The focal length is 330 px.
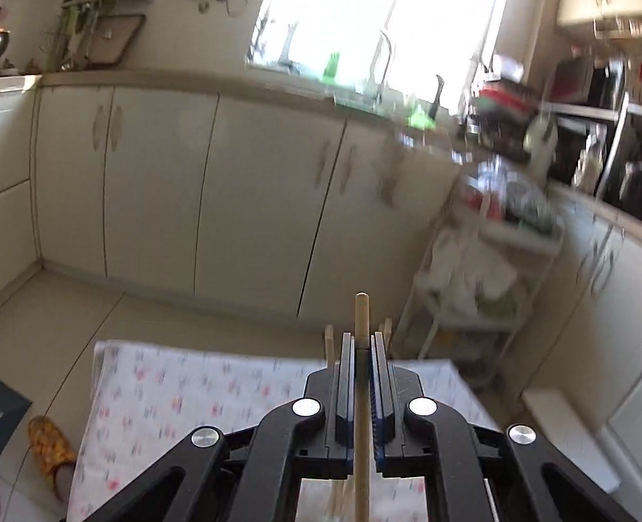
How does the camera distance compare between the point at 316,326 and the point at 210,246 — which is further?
the point at 316,326

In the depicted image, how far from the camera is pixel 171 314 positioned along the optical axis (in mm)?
1069

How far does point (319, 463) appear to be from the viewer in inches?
2.52

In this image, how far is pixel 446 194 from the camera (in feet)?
2.711

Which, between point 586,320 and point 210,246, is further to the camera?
point 210,246

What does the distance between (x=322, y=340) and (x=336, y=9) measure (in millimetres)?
1454

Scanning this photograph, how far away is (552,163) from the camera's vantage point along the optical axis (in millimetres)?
1056

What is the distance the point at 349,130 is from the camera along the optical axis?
862 millimetres

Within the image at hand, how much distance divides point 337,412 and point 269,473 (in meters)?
0.030

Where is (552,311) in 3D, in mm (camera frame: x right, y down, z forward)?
(734, 166, 841)

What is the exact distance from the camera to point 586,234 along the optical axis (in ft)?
2.417

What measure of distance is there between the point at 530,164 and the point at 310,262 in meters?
0.899

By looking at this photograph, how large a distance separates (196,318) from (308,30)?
4.295ft

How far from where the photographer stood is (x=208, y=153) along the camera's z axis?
87.6 centimetres

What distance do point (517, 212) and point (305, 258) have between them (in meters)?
0.651

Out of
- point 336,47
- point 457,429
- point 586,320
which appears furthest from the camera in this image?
point 336,47

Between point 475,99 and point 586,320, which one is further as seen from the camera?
point 475,99

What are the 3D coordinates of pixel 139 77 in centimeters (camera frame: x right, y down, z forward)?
(-55.9, -53.7, 74.8)

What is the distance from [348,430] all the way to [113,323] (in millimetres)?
1141

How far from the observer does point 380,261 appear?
40.84 inches

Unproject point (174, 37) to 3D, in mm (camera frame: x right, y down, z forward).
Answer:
(-698, -995, 1110)

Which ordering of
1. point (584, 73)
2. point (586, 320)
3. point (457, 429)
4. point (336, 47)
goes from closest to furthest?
point (457, 429) → point (586, 320) → point (584, 73) → point (336, 47)

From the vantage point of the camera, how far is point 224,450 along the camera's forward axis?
2.48 inches
